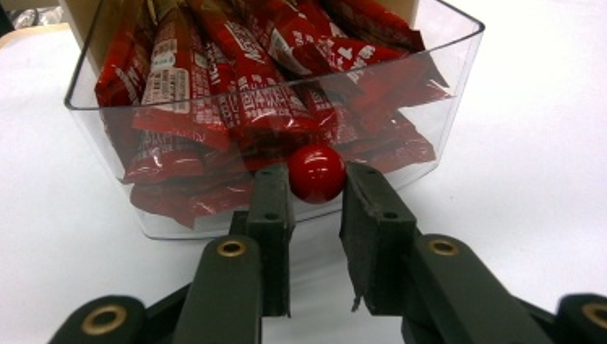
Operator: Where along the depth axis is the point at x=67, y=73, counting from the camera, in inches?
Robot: 10.5 inches
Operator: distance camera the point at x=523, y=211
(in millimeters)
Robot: 162 millimeters
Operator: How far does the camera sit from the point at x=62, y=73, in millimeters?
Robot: 266 millimeters
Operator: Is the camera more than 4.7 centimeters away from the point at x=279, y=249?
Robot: yes
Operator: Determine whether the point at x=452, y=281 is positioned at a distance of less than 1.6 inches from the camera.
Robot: no
